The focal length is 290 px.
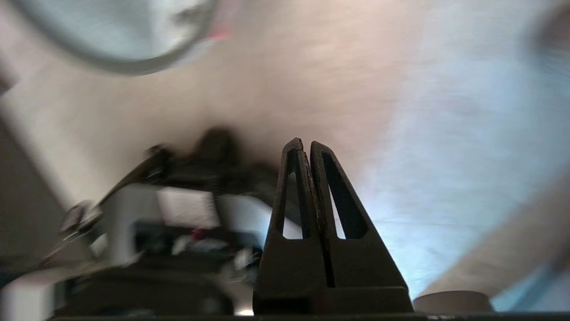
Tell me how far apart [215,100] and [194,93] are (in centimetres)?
5.0

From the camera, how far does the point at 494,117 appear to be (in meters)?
0.626

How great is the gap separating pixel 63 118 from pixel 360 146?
763mm

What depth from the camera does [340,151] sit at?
2.364 feet

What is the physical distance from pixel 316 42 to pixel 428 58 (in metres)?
0.225

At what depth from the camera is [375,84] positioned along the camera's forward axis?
2.003ft

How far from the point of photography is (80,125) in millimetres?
741

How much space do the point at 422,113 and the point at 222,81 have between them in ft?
1.480

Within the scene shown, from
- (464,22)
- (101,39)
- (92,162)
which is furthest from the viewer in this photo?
(92,162)

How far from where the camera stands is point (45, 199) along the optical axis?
88.7 cm

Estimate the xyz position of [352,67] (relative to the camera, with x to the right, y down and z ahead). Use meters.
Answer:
(0.137, -0.195, 0.593)

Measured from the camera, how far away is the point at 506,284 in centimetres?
95.7

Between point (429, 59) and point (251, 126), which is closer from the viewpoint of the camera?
point (429, 59)

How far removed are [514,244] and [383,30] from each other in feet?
2.508

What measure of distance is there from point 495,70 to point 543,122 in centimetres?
18.1

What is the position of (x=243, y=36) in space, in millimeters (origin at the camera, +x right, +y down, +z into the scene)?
(-85, -252, 578)

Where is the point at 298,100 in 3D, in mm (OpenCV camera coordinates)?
(28, -138, 652)

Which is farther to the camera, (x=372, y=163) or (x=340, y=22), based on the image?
(x=372, y=163)

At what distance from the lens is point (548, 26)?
1.622ft

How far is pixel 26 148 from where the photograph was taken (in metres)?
0.803

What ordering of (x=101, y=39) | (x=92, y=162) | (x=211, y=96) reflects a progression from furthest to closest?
1. (x=92, y=162)
2. (x=211, y=96)
3. (x=101, y=39)

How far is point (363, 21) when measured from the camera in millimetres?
539

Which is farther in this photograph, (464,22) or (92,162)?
(92,162)
